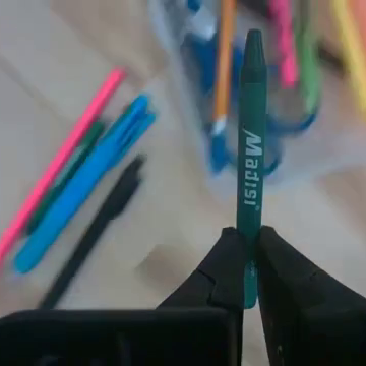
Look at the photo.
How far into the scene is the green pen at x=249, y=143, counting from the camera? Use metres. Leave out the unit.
0.091

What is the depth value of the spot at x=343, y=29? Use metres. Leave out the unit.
0.202

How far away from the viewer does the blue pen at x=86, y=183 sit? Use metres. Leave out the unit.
0.210

